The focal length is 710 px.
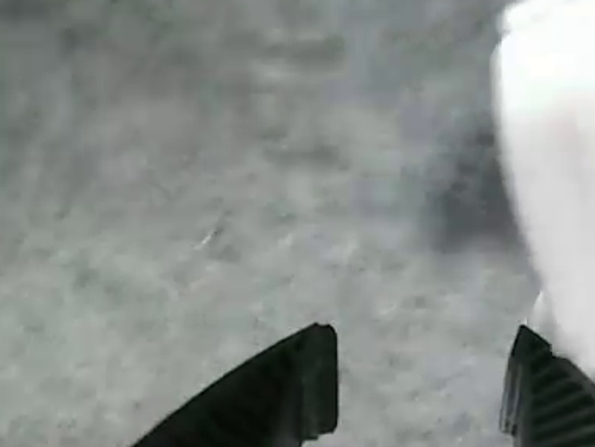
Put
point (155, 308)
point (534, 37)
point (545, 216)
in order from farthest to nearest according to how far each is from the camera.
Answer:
1. point (155, 308)
2. point (545, 216)
3. point (534, 37)

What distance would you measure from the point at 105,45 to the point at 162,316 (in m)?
0.069

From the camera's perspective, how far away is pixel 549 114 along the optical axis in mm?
116

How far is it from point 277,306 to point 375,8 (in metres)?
0.075

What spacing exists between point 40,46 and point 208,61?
0.097 ft

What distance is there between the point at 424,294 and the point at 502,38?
0.197 feet

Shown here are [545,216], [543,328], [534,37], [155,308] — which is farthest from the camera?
[155,308]

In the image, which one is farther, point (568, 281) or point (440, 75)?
point (568, 281)

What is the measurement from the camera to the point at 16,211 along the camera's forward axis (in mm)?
159

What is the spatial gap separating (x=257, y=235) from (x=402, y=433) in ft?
0.239

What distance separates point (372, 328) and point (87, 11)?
0.282ft

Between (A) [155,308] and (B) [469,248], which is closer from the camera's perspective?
(B) [469,248]

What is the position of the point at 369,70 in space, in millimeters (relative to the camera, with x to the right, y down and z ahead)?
(12, -26, 119)

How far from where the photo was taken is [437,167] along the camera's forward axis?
0.421 ft

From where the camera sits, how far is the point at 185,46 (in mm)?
124

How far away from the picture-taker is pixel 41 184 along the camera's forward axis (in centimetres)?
15.2

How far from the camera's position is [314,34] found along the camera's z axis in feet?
0.384

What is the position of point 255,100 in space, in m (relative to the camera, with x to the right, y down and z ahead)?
(-0.007, -0.022, 0.128)

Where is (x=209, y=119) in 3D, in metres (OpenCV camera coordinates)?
(-0.016, -0.019, 0.132)

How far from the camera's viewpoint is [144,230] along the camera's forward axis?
0.155 meters

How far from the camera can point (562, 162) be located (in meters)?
0.121

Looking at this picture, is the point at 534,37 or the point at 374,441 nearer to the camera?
the point at 534,37

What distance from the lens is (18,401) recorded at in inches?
8.28
